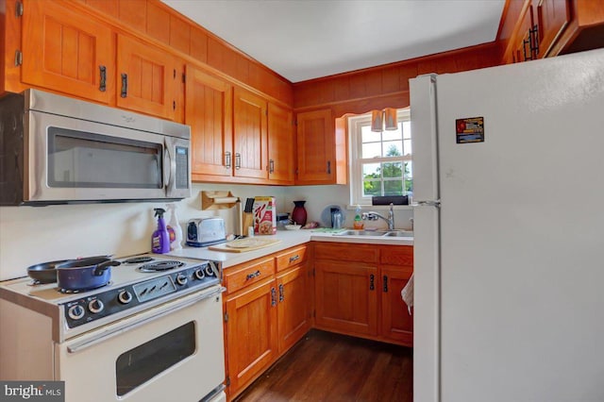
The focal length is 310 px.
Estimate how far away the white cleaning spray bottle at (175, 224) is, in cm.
202.5
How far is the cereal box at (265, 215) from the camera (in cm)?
273.8
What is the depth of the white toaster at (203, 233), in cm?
216.0
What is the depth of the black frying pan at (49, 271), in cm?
122.2
